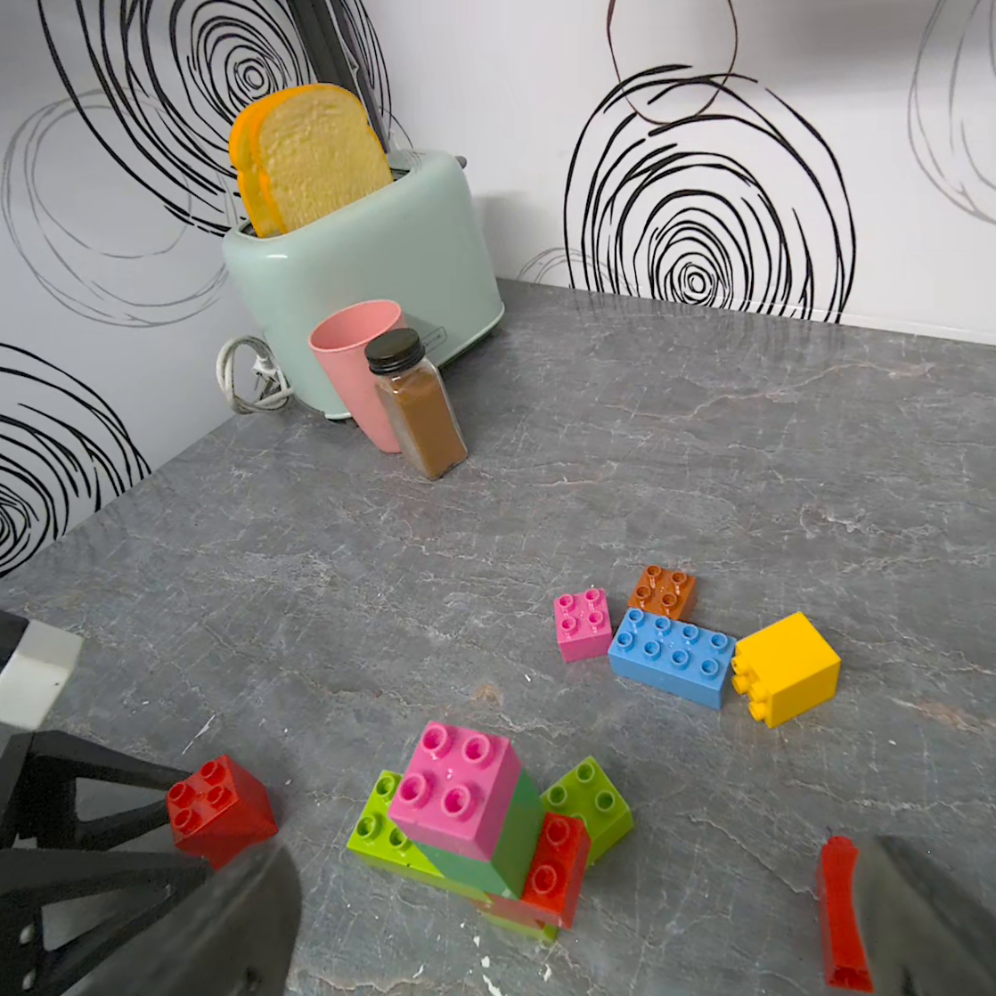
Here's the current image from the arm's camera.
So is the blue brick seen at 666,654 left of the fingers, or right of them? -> Right
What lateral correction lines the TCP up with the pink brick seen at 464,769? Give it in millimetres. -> 38 millimetres to the left
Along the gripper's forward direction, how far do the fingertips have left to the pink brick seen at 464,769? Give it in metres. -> 0.079 metres
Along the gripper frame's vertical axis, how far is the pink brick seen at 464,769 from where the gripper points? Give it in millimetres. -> 65 millimetres down
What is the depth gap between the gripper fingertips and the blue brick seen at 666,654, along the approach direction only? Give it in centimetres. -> 19.8 centimetres
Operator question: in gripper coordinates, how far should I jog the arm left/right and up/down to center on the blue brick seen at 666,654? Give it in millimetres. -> 47 millimetres to the right; 113 millimetres down
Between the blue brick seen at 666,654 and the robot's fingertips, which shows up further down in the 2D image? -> The robot's fingertips
